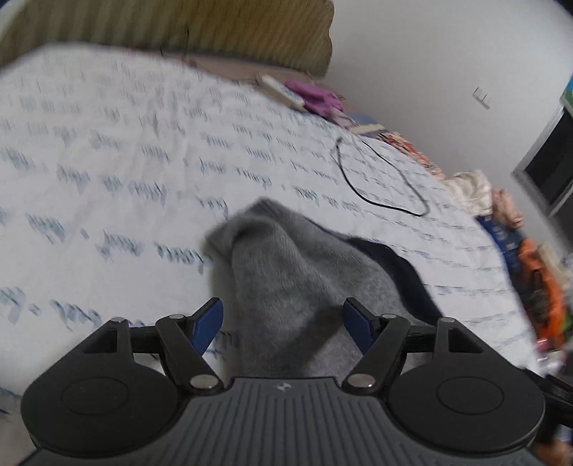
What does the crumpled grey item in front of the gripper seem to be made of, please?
Soft fabric
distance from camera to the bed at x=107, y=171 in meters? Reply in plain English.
I'd say 0.218 metres.
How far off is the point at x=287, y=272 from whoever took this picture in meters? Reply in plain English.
It's 0.182 metres away.
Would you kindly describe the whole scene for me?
A crumpled grey item of clothing lies on a pale, patterned sheet that looks like bedding, with a thin dark cord behind it. The black gripper is at the bottom of the view, and some blurry, colourful items are in the background and at the right.
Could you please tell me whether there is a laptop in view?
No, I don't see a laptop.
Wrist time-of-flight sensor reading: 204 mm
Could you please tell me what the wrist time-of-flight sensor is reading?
204 mm
